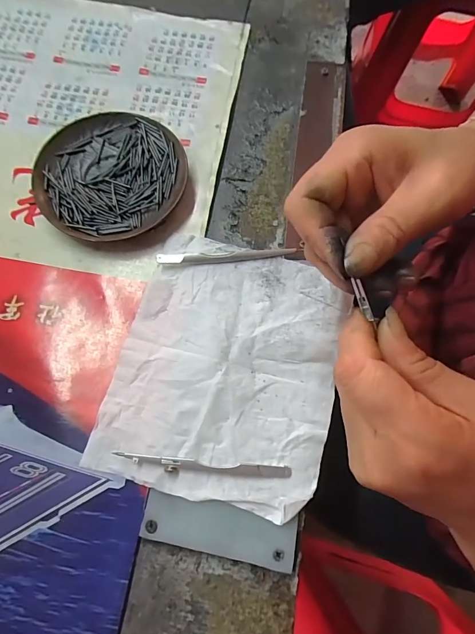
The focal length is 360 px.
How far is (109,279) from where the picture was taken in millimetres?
275

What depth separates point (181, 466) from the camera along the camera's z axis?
0.742 ft

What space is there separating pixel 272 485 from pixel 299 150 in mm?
268

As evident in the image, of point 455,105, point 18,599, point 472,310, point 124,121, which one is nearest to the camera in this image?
point 18,599

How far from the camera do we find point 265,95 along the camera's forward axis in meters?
0.33

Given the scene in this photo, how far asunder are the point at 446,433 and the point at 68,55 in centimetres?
43.0

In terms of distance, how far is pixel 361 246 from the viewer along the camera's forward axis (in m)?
0.17

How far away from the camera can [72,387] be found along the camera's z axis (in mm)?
250

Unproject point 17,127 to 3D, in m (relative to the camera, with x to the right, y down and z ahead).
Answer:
(-0.192, -0.165, 0.316)

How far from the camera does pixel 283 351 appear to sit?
24.7 cm

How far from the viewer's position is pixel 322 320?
25.4 cm

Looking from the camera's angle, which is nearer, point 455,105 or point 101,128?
point 101,128

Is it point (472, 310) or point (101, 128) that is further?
point (101, 128)

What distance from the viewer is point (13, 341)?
10.17 inches

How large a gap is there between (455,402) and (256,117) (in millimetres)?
281

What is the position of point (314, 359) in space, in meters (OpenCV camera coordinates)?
(0.052, 0.029, 0.247)

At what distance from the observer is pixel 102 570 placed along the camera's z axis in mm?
219

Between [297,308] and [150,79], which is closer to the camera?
[297,308]

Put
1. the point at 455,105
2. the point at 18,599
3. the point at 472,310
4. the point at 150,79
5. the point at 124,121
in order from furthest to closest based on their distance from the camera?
the point at 455,105
the point at 150,79
the point at 124,121
the point at 472,310
the point at 18,599

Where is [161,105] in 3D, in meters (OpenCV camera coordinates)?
(-0.069, -0.190, 0.325)

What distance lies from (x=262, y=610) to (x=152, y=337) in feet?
0.60

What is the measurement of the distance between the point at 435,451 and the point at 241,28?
397 mm

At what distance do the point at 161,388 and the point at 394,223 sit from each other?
0.17 meters
